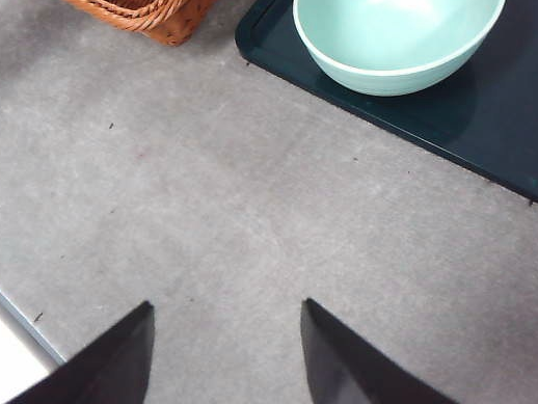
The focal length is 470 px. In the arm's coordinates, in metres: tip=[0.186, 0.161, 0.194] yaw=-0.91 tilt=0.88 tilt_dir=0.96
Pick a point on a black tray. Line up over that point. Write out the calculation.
Black tray: at (509, 132)
Spot straight below the gripper: (324, 379)
Gap right in the image ≈ 0.124 m
Gap up in the image ≈ 0.138 m
Image right, in the arm's axes = (cos(yaw), sin(yaw)) = (cos(-0.91), sin(-0.91)) = (0.614, -0.790)
Image up, in the arm's axes = (-sin(yaw), cos(yaw)) = (0.790, 0.614)
Move = gap right * image right + gap up * image up = 0.124 * (0.614, -0.790) + 0.138 * (0.790, 0.614) = (0.185, -0.013) m
Target = tip + move = (0.186, 0.161) + (0.185, -0.013) = (0.371, 0.148) m
Length of the move = sqrt(0.185^2 + (-0.013)^2) = 0.185 m
Lined up to begin with (within 0.02 m)? 0.185 >= 0.02, so no
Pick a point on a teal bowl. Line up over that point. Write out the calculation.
Teal bowl: at (399, 17)
Spot straight below the gripper: (324, 379)
Gap right in the image ≈ 0.075 m
Gap up in the image ≈ 0.240 m
Image right, in the arm's axes = (cos(yaw), sin(yaw)) = (cos(-0.91), sin(-0.91)) = (0.614, -0.790)
Image up, in the arm's axes = (-sin(yaw), cos(yaw)) = (0.790, 0.614)
Move = gap right * image right + gap up * image up = 0.075 * (0.614, -0.790) + 0.240 * (0.790, 0.614) = (0.236, 0.088) m
Target = tip + move = (0.186, 0.161) + (0.236, 0.088) = (0.422, 0.249) m
Length of the move = sqrt(0.236^2 + 0.088^2) = 0.252 m
Lined up to begin with (within 0.02 m)? 0.252 >= 0.02, so no
